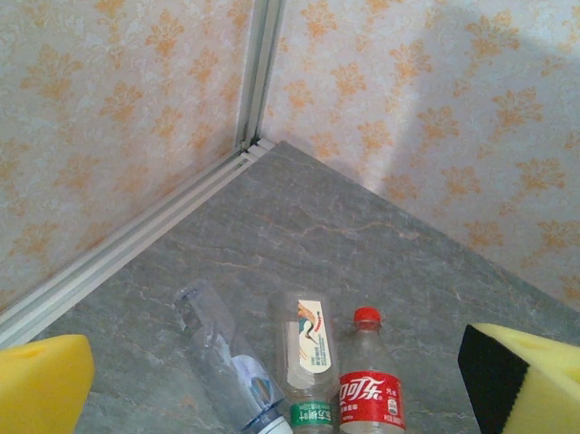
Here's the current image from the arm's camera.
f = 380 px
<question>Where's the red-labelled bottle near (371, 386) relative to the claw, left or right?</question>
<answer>Right</answer>
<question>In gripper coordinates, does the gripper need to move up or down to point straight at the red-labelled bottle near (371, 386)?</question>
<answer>Down</answer>
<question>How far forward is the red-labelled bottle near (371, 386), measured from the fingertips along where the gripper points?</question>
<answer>18 cm</answer>
